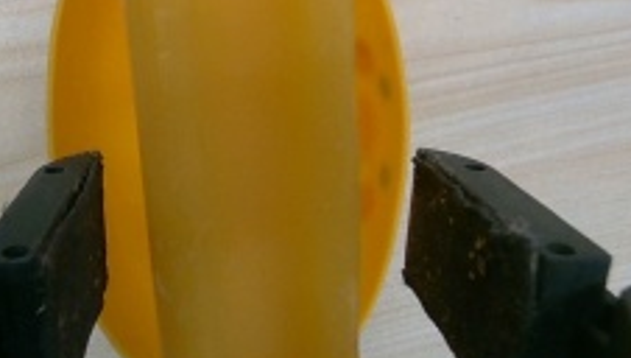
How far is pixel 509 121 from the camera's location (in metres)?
0.207

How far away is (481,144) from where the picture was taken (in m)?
0.207

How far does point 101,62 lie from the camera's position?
6.30 inches

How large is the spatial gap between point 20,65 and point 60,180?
0.308ft

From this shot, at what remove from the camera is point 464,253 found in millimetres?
92

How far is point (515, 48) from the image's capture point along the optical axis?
201mm

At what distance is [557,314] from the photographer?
7.9 cm

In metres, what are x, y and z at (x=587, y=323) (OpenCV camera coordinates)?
(0.032, 0.017, 0.080)

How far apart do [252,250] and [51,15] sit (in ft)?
0.392

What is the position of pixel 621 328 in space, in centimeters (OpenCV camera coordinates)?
(3.3, 1.7, 7.5)

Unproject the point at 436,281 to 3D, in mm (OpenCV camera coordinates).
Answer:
(19, 16, 101)

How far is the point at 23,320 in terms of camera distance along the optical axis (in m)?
0.066

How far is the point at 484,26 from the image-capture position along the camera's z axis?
0.646 feet

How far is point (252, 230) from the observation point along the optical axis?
8.0 centimetres

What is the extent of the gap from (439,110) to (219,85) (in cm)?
13.8
